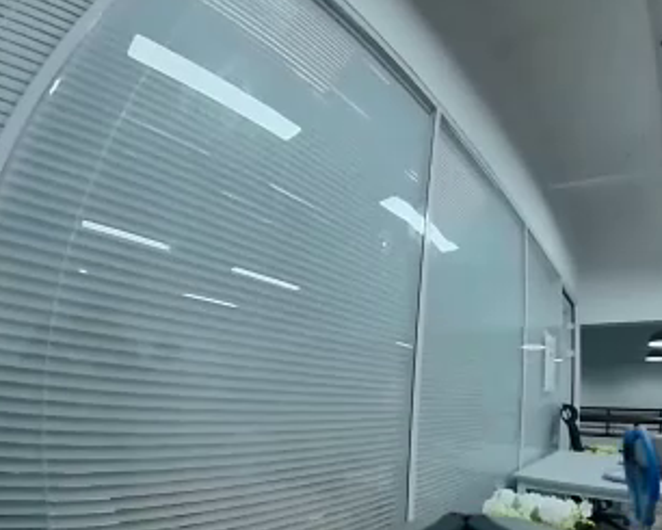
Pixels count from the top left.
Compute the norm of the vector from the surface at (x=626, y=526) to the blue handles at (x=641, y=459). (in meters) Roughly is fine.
2.93 m
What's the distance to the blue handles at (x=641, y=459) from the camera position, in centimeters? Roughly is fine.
12 cm
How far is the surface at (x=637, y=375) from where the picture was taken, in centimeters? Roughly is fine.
329 cm
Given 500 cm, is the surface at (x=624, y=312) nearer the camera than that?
yes
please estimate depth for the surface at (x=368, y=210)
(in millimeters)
1012 mm
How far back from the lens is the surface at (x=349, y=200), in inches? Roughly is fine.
38 in
